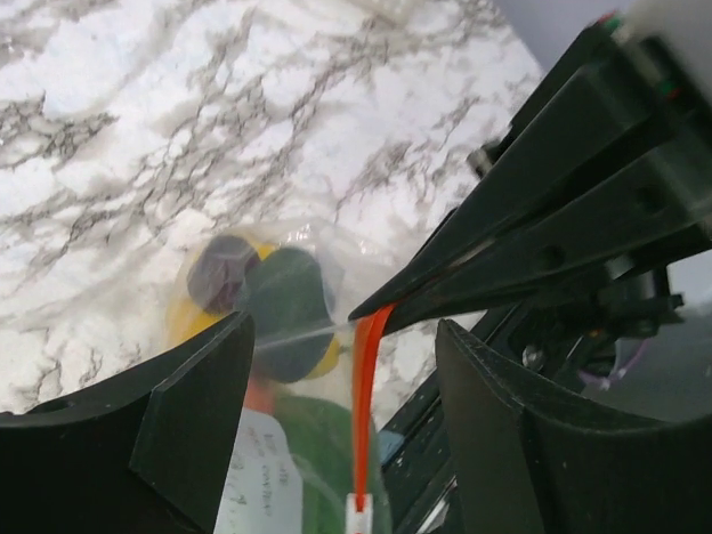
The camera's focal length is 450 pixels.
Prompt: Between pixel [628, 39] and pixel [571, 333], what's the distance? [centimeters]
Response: 47.3

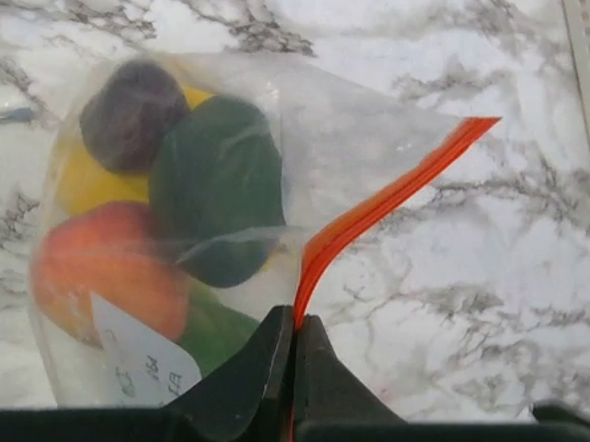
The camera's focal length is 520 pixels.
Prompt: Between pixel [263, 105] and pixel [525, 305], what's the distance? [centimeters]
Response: 34.2

